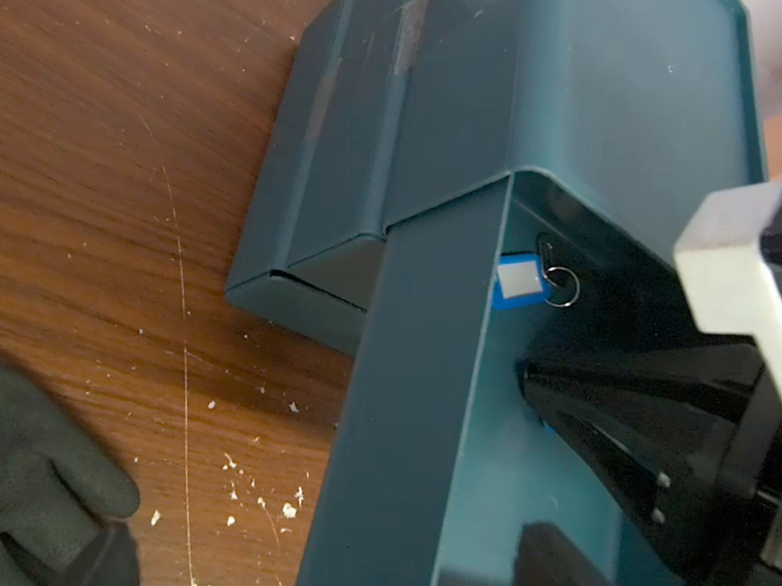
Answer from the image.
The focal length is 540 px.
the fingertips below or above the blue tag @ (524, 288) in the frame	below
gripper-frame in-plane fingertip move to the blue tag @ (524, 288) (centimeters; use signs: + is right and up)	(9.1, -4.6)
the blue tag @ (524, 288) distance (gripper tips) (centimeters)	17.8
